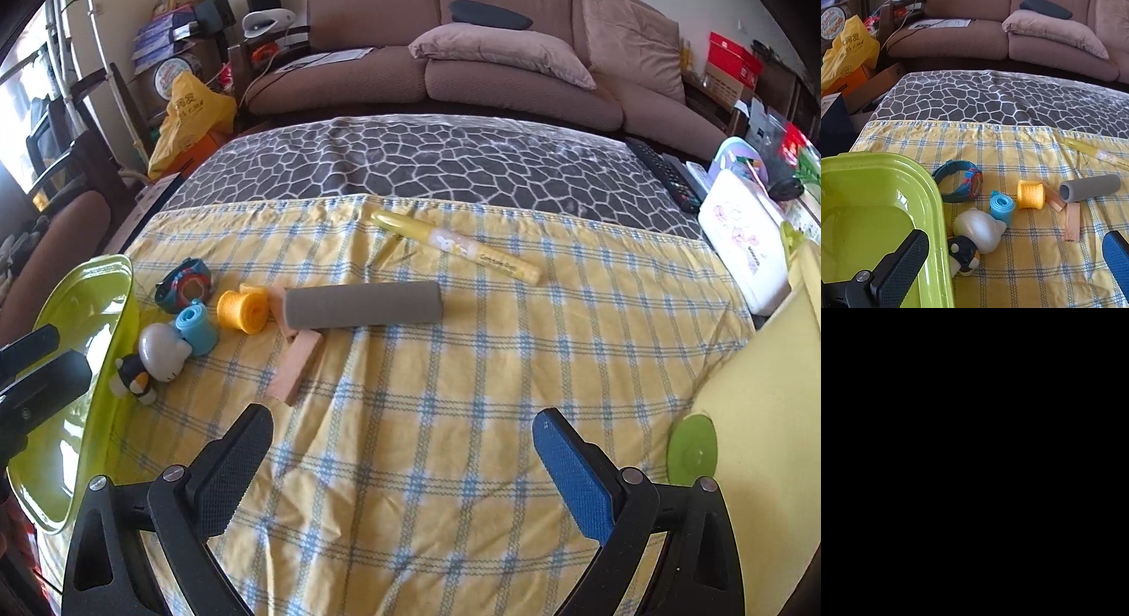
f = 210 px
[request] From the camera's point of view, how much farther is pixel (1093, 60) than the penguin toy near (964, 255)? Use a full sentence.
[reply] Measured from the camera, pixel (1093, 60) sits behind the penguin toy near (964, 255) by 26.9 in.
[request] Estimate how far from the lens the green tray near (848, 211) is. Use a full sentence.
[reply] The z-distance from the camera to the green tray near (848, 211) is 8.7 in.
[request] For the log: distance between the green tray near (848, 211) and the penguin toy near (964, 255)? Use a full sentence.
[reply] From the green tray near (848, 211) to the penguin toy near (964, 255) it is 6.4 in.
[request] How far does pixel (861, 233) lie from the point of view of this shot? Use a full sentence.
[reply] From the viewpoint of this photo, pixel (861, 233) is 8.0 in away.
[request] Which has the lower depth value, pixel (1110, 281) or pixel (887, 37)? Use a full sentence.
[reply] Measured from the camera, the closer of pixel (1110, 281) and pixel (887, 37) is pixel (1110, 281).
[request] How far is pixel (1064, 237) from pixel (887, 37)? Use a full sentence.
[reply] The actual distance between pixel (1064, 237) and pixel (887, 37) is close to 44.2 in.
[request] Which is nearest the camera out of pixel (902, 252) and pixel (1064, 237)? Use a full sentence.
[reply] Weighing pixel (902, 252) against pixel (1064, 237) for camera distance, the nearer is pixel (902, 252).
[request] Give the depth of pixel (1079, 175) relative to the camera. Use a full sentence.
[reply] Looking through the camera, pixel (1079, 175) is about 10.5 in away.
